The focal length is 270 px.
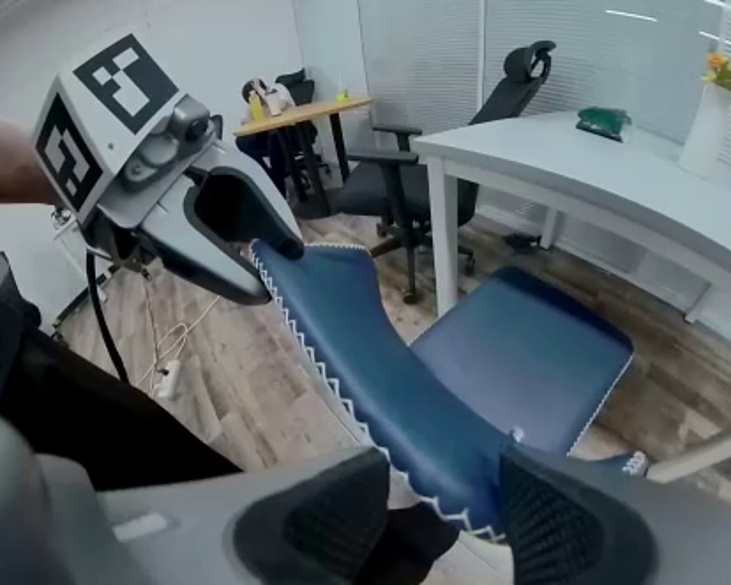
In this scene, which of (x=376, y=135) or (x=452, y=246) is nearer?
(x=452, y=246)

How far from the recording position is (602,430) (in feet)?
1.890

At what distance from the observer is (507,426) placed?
354 mm

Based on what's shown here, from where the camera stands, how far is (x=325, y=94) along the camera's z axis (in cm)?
239.6

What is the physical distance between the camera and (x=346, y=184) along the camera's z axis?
1.176m

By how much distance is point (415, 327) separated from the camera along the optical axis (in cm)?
111.9

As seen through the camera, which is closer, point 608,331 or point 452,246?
point 608,331

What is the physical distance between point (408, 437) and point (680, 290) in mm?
1623

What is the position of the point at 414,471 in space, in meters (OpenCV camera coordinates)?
(0.015, 0.066, 0.085)

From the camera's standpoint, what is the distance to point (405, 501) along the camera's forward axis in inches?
25.99

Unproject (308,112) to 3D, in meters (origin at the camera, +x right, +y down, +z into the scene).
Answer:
(-0.404, -1.093, 1.537)

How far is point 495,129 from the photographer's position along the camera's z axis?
0.567m

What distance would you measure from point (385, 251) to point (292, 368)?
0.755 metres

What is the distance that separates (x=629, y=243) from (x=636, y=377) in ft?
2.343

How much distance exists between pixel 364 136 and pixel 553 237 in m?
1.843

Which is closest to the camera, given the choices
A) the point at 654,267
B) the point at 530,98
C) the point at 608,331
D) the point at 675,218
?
the point at 675,218

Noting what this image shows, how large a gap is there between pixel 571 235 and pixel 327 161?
2680 mm

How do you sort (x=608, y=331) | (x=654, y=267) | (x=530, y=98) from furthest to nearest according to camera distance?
1. (x=654, y=267)
2. (x=530, y=98)
3. (x=608, y=331)

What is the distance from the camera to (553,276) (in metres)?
1.129

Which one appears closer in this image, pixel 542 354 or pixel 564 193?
pixel 564 193

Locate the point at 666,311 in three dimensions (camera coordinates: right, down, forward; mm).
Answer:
(1460, 65, 762)

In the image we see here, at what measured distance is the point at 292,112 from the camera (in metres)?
1.773

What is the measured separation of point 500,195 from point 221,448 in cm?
192.2
